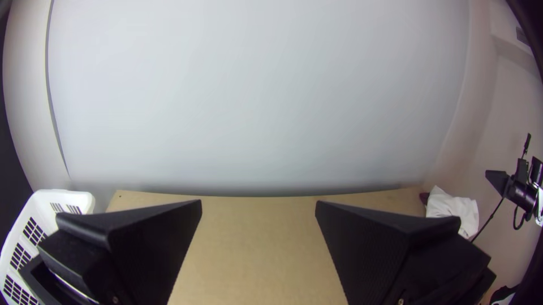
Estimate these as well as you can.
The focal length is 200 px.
Operator: Give an estimate of the distance between pixel (240, 58) and pixel (410, 194).
a. 42.0 cm
b. 81.4 cm
Robot: b
Operator: Is pixel (240, 58) further away from the camera than pixel (409, 108)?
a. No
b. Yes
Robot: a
Operator: how far is it pixel (409, 108) to pixel (232, 281)
a. 80.0 cm
b. 134.6 cm
Robot: a
